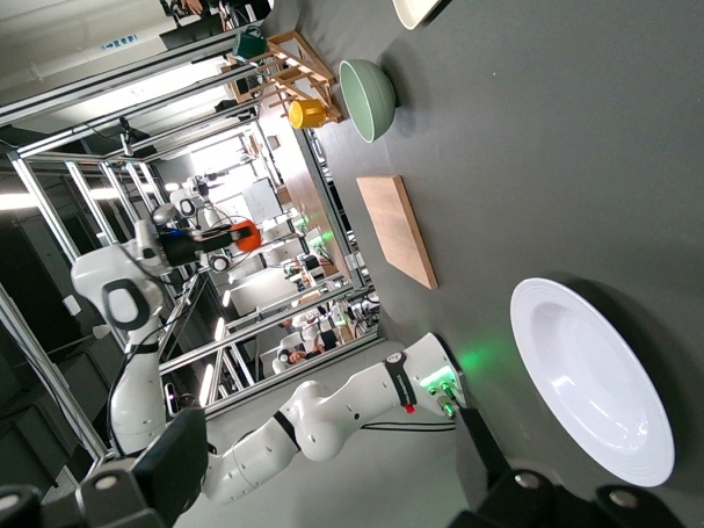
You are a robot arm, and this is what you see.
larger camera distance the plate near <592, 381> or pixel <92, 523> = plate near <592, 381>
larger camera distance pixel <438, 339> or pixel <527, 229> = pixel <438, 339>
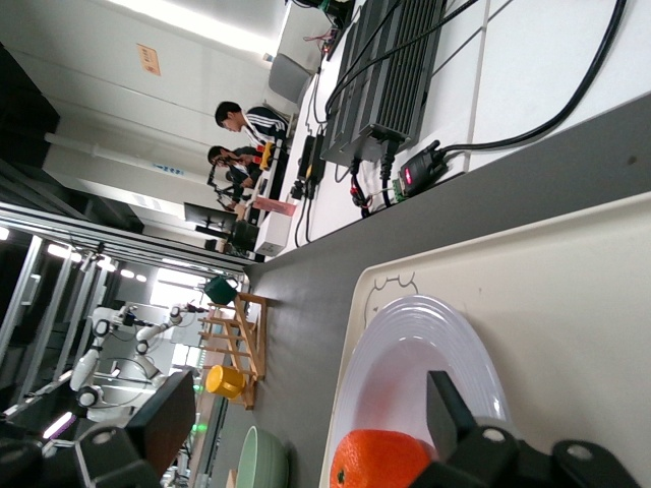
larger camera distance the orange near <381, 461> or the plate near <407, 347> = plate
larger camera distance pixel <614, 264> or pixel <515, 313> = pixel <515, 313>
